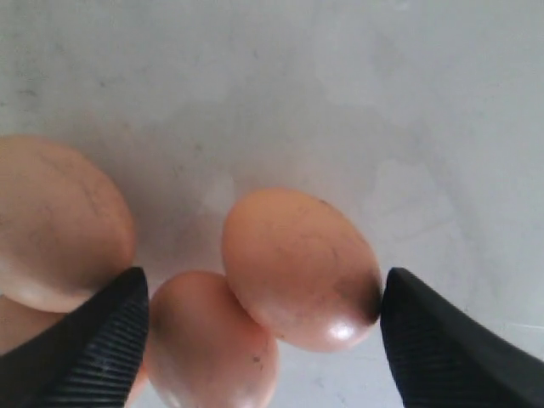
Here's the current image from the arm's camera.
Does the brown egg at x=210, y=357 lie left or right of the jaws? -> Left.
